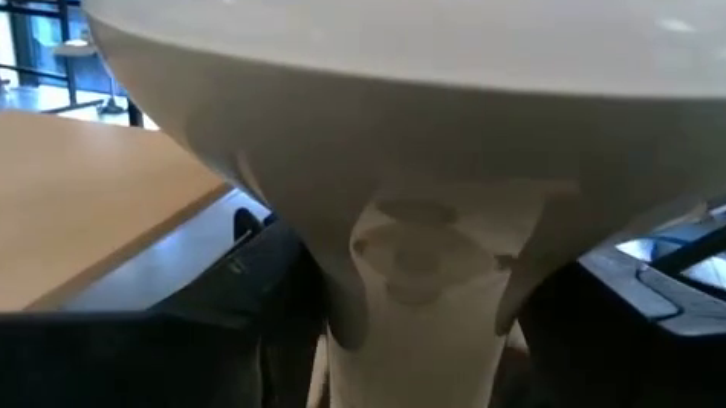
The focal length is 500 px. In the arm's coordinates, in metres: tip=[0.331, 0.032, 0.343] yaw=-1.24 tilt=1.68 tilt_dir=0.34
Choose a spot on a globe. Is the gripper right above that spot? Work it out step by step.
Globe: at (483, 57)
Spot straight below the gripper: below the image
Error right in the image ≈ 0.000 m
Error up in the image ≈ -0.053 m (as if seen from straight overhead; perspective puts the point's pixel above the landing spot)
Image right, in the arm's axes = (cos(yaw), sin(yaw)) = (cos(-1.24), sin(-1.24)) = (0.325, -0.946)
Image up, in the arm's axes = (-sin(yaw), cos(yaw)) = (0.946, 0.325)
Move = error right × image right + error up × image up = 0.000 × (0.325, -0.946) + (-0.053) × (0.946, 0.325) = (-0.050, -0.017) m
Target = tip + move = (0.331, 0.032) + (-0.050, -0.017) = (0.281, 0.015) m
Length of the move = √((-0.050)² + (-0.017)²) = 0.053 m
Lined up (within 0.02 m)? 0.053 ≥ 0.02, so no
